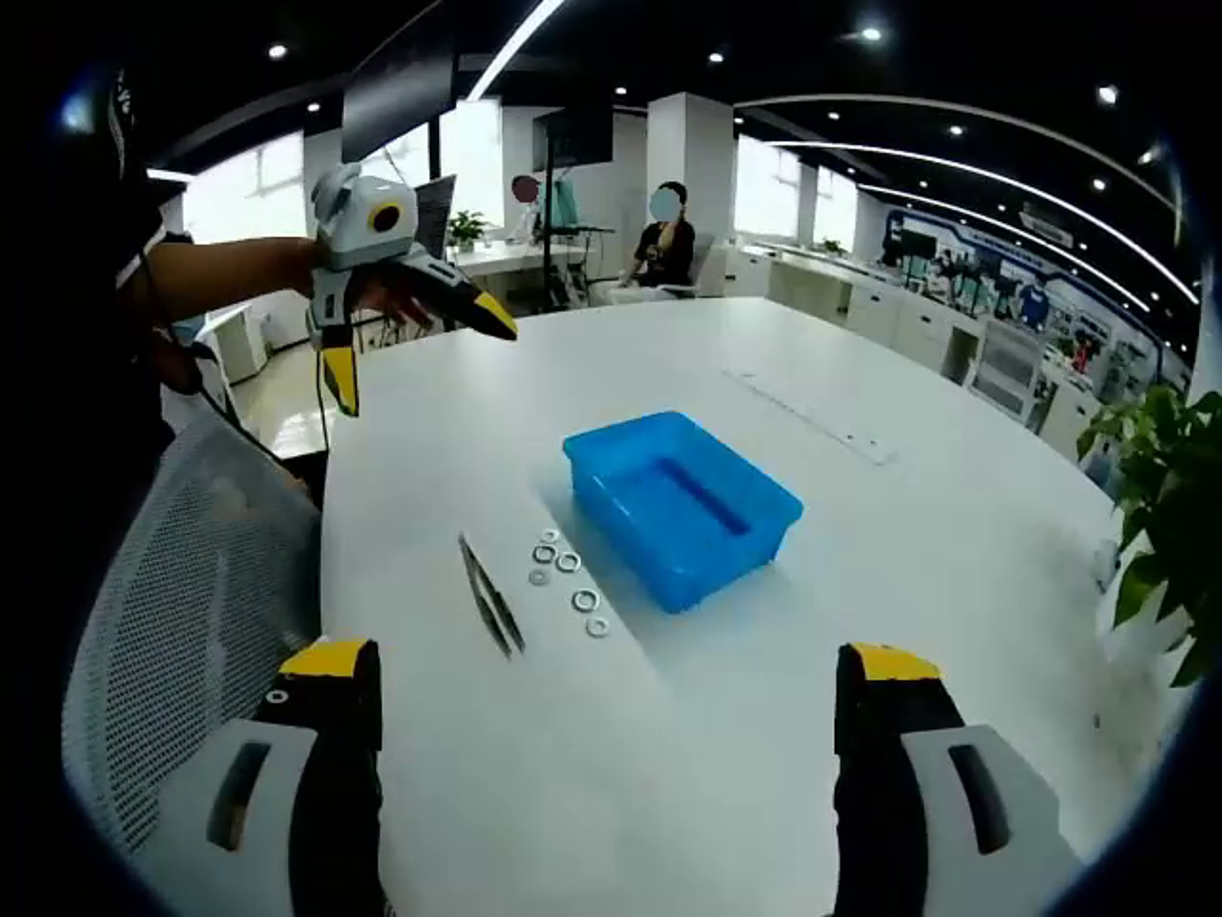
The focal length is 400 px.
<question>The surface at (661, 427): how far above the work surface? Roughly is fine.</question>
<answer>It's 4cm up.</answer>
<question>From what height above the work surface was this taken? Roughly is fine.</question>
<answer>The camera is at 23cm.</answer>
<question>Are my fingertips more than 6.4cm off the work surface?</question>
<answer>Yes.</answer>
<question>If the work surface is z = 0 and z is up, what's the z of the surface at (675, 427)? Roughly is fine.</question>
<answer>It's 4cm up.</answer>
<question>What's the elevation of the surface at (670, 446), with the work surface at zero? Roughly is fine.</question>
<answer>Its height is 2cm.</answer>
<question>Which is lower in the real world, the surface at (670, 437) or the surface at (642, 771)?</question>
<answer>The surface at (642, 771) is lower.</answer>
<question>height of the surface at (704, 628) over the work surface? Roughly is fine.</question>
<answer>Its height is 0cm.</answer>
